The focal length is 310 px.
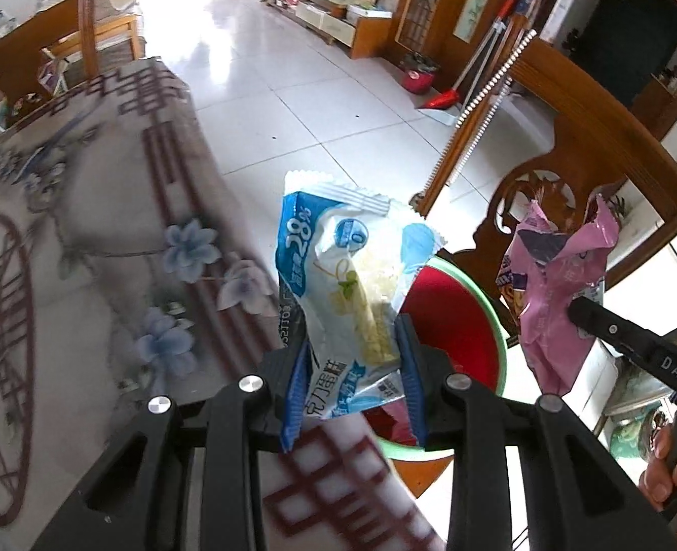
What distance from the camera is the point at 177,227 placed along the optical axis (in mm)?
266

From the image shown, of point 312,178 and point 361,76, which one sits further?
point 361,76

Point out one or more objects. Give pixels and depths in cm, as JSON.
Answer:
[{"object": "blue wrapper", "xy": [343, 277], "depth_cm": 10.5}]

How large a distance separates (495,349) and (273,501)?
311 mm

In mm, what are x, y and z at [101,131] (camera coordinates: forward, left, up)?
(309, 341, 189)

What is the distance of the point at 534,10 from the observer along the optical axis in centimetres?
122.6

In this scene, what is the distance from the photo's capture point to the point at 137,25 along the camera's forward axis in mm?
1023

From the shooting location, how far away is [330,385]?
0.109m

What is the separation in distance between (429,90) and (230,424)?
92.05 inches

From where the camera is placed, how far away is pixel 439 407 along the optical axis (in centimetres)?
7.3

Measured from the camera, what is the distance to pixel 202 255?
0.843ft

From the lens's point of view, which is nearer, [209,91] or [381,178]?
[381,178]

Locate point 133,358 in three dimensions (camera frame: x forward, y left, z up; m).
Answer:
(0.206, 0.165, -0.070)

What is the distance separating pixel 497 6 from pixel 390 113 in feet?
3.378

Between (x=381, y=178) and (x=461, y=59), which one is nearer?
(x=381, y=178)

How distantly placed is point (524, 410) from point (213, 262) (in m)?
0.251

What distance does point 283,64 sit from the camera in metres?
1.795

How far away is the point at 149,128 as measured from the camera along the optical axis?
32.1 cm
